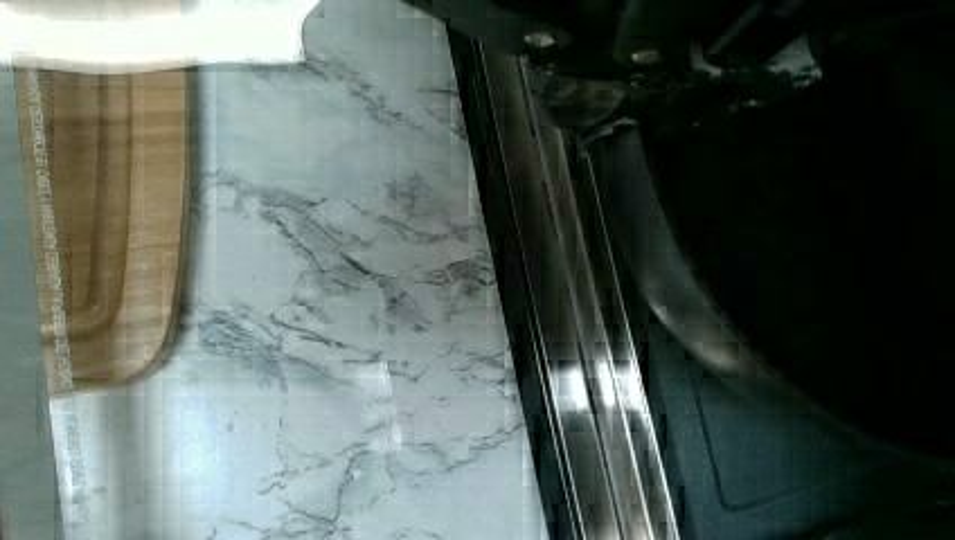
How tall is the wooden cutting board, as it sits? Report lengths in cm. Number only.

7.1

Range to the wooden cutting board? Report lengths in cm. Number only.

21.5

